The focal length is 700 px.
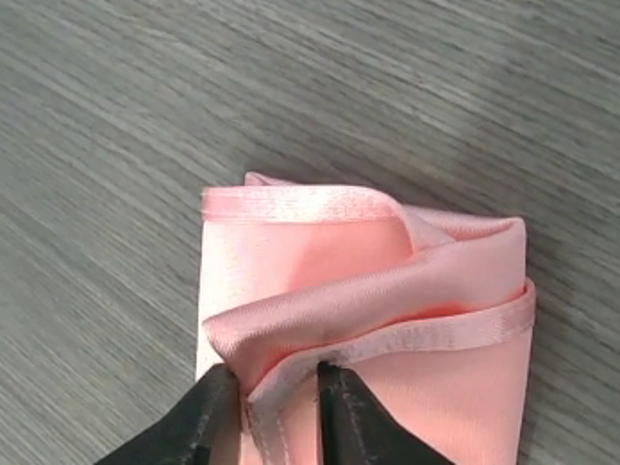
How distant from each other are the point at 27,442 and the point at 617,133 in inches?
9.05

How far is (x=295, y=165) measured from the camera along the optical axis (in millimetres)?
187

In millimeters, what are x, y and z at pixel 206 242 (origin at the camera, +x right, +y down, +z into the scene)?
(-27, 3, 185)

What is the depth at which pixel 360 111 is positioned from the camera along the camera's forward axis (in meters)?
0.18

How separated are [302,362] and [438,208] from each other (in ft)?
0.17

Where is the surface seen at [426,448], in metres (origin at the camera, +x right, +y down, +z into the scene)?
(0.016, 0.030, 0.095)

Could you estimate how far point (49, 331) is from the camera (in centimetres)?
24.5

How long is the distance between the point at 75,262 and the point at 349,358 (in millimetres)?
124

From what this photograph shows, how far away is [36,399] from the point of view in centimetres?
25.4

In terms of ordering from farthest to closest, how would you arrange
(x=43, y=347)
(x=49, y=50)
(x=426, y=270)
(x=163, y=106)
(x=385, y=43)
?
(x=43, y=347) → (x=49, y=50) → (x=163, y=106) → (x=385, y=43) → (x=426, y=270)

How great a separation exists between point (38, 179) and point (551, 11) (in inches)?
6.64

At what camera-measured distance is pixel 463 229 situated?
156 mm

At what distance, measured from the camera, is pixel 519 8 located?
155 millimetres

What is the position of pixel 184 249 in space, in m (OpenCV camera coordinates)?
(-0.037, 0.005, 0.209)

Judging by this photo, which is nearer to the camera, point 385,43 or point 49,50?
point 385,43

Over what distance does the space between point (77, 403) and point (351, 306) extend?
142 mm

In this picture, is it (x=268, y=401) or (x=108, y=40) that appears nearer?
(x=268, y=401)

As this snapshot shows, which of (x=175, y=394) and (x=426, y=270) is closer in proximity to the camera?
(x=426, y=270)

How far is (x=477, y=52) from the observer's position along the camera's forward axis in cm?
16.0

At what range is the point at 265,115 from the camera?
0.623ft

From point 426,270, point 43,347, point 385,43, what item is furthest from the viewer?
point 43,347

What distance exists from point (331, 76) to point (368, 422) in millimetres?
100

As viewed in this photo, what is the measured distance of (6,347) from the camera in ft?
0.85
